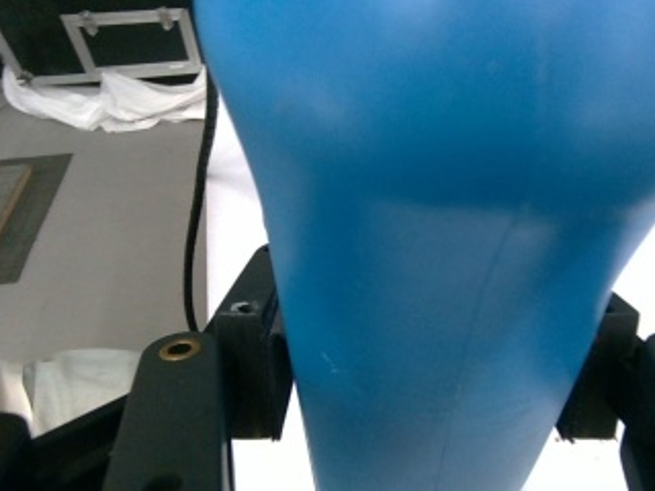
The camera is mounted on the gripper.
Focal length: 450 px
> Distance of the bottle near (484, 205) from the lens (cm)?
Around 4.1 centimeters.
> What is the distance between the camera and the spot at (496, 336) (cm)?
Around 5.4 centimeters.
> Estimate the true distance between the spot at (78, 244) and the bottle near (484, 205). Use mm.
Around 1478 millimeters.
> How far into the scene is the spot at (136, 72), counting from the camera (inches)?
Around 69.5 inches.
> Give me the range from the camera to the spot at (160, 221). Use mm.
Around 1379 millimeters.
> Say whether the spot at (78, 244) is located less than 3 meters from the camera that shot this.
Yes.
